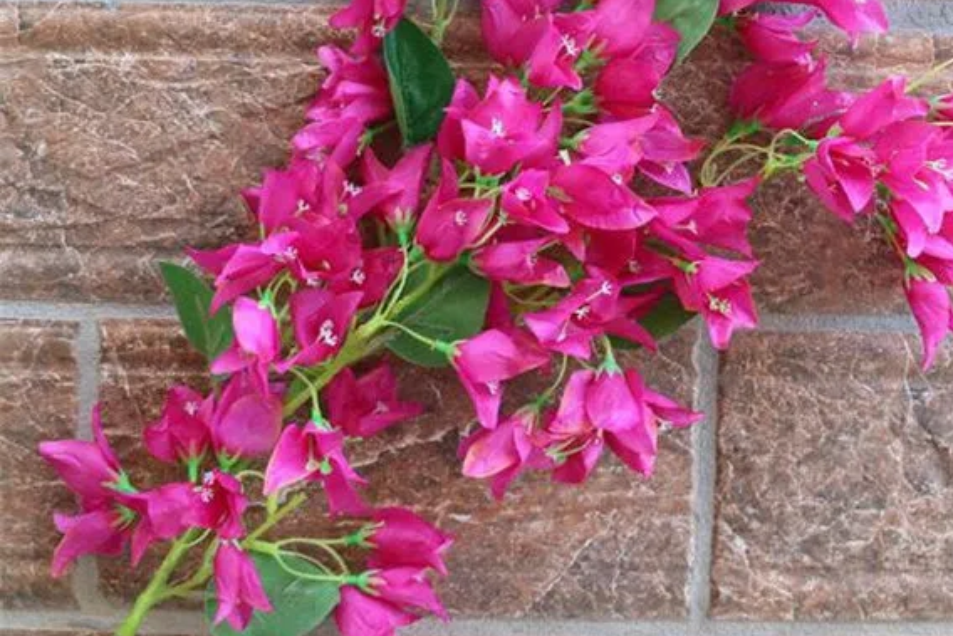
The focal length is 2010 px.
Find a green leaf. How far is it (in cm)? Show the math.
Location: (416, 81)
Opposite edges: (405, 17), (427, 141)
Apparent size = √((427 − 405)² + (141 − 17)²) = 126 px
Physical size ≈ 8.0 cm
Distance from the camera = focal length × physical size / apparent size = 2010 × 8.0 / 126 = 127.6 cm
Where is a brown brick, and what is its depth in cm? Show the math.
Location: (525, 527)
Opposite edges: (103, 381), (687, 557)
Apparent size = √((687 − 103)² + (557 − 381)²) = 610 px
Physical size ≈ 41.1 cm
Distance from the camera = focal length × physical size / apparent size = 2010 × 41.1 / 610 = 135.4 cm
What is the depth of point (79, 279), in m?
1.34
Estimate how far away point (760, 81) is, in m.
1.32
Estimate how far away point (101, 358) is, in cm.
134.2
